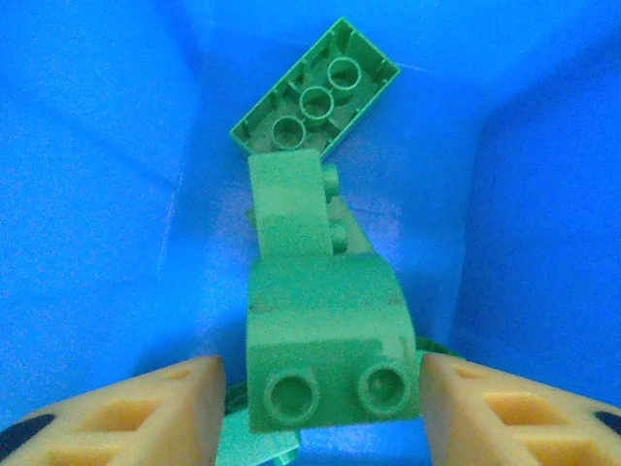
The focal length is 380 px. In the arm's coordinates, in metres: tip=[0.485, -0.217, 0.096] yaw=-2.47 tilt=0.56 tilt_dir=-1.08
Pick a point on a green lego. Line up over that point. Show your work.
Green lego: at (322, 96)
Spot straight below the gripper: (320, 376)
Offset right in the image ~ 0.007 m
Offset up in the image ~ 0.093 m
Image right, in the arm's axes = (cos(yaw), sin(yaw)) = (cos(-2.47), sin(-2.47)) = (-0.783, -0.622)
Image up, in the arm's axes = (-sin(yaw), cos(yaw)) = (0.622, -0.783)
Move = offset right * image right + offset up * image up = 0.007 * (-0.783, -0.622) + 0.093 * (0.622, -0.783) = (0.052, -0.077) m
Goal = tip + move = (0.485, -0.217) + (0.052, -0.077) = (0.537, -0.294) m
Length of the move = sqrt(0.052**2 + (-0.077)**2) = 0.093 m
Already lined up (within 0.02 m)? 0.093 >= 0.02, so no
